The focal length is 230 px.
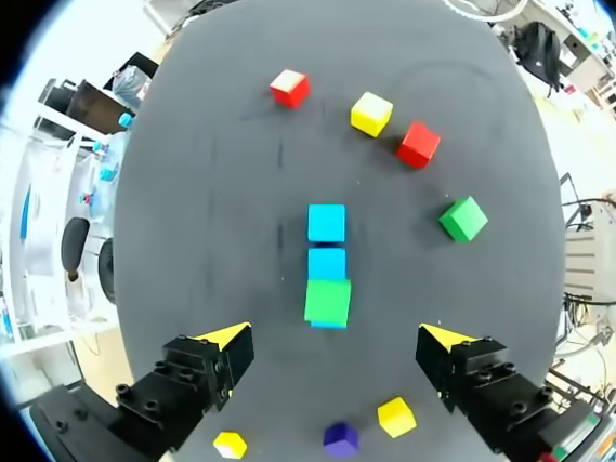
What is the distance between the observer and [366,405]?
0.625ft

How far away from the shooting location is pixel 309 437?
0.20 m

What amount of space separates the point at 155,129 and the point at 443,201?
412 millimetres

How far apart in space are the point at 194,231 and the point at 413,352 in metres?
0.27

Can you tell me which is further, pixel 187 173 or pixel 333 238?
pixel 187 173

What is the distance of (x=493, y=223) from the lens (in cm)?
18.6

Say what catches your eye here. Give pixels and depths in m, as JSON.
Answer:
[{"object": "stacked green cube", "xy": [326, 300], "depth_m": 0.153}]

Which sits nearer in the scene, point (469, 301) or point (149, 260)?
point (469, 301)

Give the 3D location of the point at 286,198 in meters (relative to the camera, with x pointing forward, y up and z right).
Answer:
(0.226, 0.032, -0.022)

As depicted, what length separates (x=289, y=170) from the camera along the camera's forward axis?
22.9cm

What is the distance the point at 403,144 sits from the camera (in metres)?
0.18

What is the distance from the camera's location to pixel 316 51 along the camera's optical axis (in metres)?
0.24

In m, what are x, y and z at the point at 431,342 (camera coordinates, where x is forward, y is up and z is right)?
(0.077, -0.047, 0.051)

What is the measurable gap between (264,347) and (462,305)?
21.3 cm

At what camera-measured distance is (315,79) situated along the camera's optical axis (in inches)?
9.33

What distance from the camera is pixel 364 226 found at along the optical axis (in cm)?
21.0

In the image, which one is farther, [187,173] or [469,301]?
[187,173]

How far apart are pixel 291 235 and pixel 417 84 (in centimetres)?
23.7
